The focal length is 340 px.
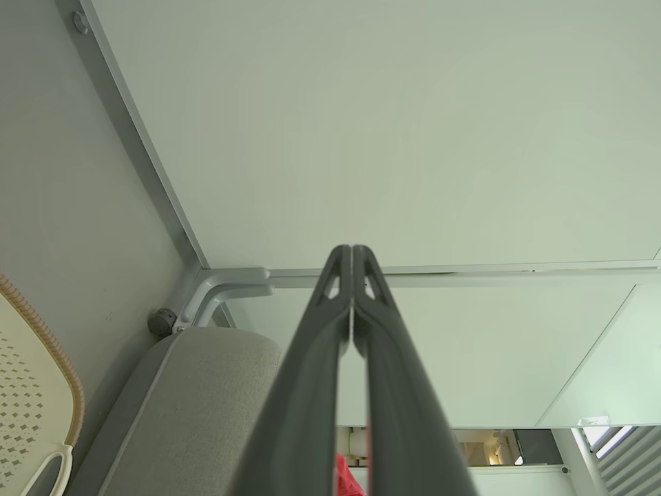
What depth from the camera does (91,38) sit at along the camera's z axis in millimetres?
617

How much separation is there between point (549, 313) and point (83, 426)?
1.123 metres

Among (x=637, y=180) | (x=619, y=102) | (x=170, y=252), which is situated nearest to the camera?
(x=619, y=102)

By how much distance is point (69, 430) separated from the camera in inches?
16.09

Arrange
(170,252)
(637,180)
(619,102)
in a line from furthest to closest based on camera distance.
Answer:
(170,252) > (637,180) > (619,102)

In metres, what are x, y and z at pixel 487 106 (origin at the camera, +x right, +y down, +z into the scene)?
(0.279, -0.251, 0.580)

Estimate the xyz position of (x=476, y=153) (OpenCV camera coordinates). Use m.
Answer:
(0.283, -0.184, 0.642)

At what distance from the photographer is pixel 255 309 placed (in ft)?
3.350

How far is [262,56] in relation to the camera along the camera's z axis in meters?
0.556

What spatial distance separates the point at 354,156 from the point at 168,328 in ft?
1.864

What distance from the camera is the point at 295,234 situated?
0.816 metres

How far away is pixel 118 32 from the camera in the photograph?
546mm

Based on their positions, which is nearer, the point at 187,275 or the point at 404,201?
the point at 404,201

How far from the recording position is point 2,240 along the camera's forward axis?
469 millimetres

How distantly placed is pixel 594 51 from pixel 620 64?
5.4 centimetres

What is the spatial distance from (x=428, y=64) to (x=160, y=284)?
2.467ft

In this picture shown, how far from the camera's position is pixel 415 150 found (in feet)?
2.133

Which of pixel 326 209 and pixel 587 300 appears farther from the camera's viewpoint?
pixel 587 300

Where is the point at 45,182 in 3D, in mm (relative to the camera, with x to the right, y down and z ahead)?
(-455, -104, 536)

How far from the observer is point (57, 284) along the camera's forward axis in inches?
21.89

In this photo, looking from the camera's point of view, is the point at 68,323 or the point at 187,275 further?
the point at 187,275

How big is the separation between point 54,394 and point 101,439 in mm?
213

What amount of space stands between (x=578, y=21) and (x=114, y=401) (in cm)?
105.3
